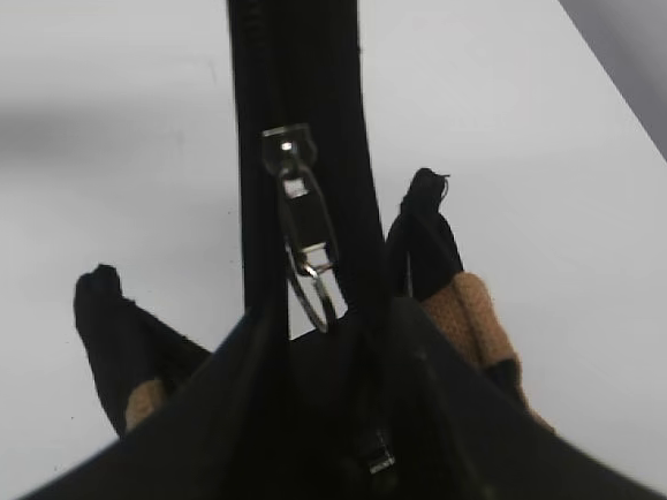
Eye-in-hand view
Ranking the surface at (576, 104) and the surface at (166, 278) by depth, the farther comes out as the surface at (576, 104).
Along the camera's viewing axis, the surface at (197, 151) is 41 centimeters out.
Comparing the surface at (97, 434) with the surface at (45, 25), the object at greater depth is the surface at (45, 25).
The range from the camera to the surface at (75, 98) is 42 centimeters.
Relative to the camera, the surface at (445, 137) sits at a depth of 44 centimeters.
